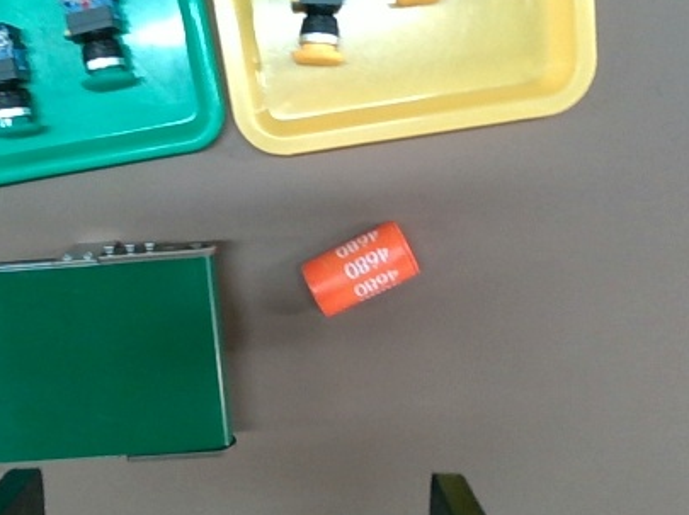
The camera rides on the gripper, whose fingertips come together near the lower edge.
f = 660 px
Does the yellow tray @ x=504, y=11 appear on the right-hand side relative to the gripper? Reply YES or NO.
YES.
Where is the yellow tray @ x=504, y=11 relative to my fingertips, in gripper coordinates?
Right 6.9 inches, up 7.8 inches, forward 13.7 inches.
